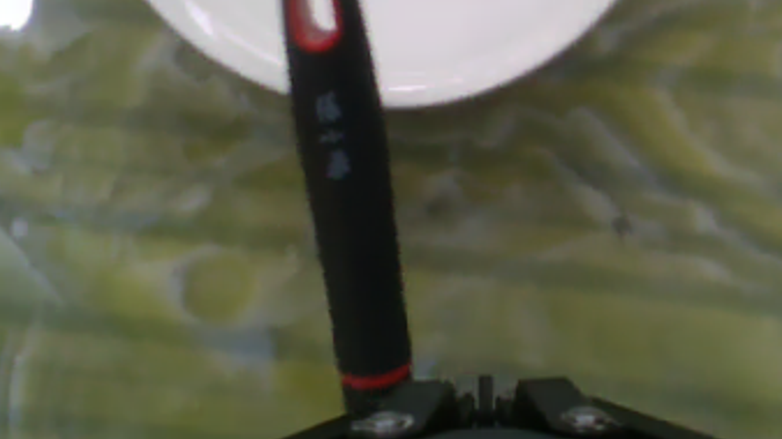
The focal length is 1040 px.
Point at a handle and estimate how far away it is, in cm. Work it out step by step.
Location: (327, 47)
Edges: (306, 184), (386, 170)
Size in the image = sqrt((386 - 306)^2 + (184 - 170)^2) = 81 px
Physical size: about 2.3 cm
Depth = focal length * physical size / size in the image = 1040 * 2.3 / 81 = 29.5 cm
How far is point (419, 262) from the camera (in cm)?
39.7
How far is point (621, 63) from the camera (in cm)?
39.7
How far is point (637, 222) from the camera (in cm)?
39.5
